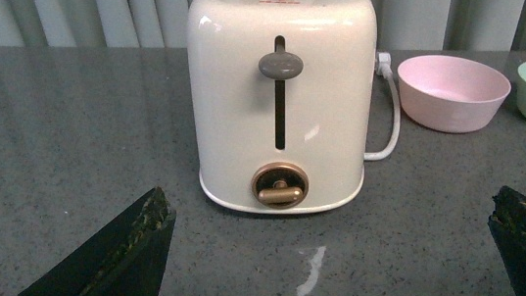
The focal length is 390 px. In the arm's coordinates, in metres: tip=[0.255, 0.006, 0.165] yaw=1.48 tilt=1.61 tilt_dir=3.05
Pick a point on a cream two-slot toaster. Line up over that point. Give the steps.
Cream two-slot toaster: pixel (282, 106)
Going straight down, the gripper lands: below the image
Offset right in the image ≈ -0.013 m
Offset up in the image ≈ 0.133 m
Image right, in the arm's axes = (cos(yaw), sin(yaw)) = (cos(1.48), sin(1.48)) = (0.091, 0.996)
Image up, in the arm's axes = (-sin(yaw), cos(yaw)) = (-0.996, 0.091)
Move = offset right * image right + offset up * image up = -0.013 * (0.091, 0.996) + 0.133 * (-0.996, 0.091) = (-0.134, -0.001) m
Goal = tip + move = (0.255, 0.006) + (-0.134, -0.001) = (0.121, 0.005) m
Distance to move = sqrt((-0.134)^2 + (-0.001)^2) = 0.134 m
Lined up already (within 0.02 m)? 0.134 >= 0.02, so no
